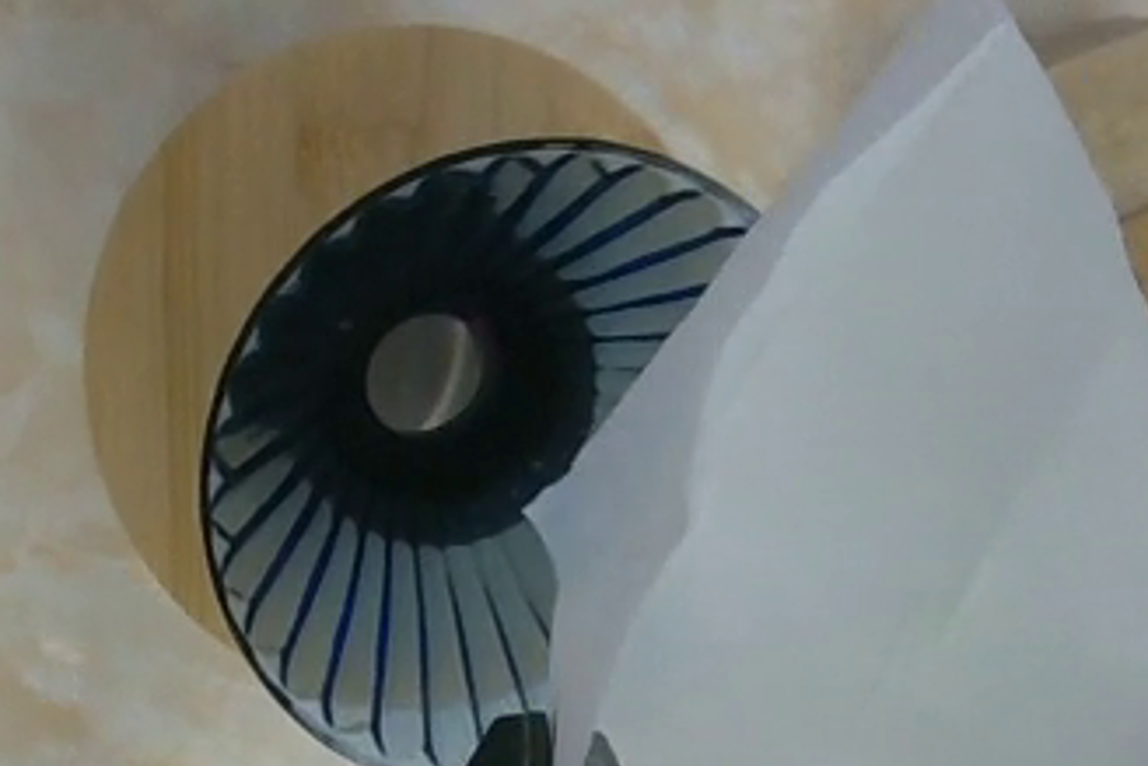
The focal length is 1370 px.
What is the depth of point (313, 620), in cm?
20.3
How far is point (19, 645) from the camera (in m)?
0.37
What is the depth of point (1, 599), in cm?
36.5
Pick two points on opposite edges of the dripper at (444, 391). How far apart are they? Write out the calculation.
Physical size ≈ 8.6 cm
Opposite edges: (301, 725), (555, 137)
Size in the image = √((555 − 301)² + (725 − 137)²) = 641 px
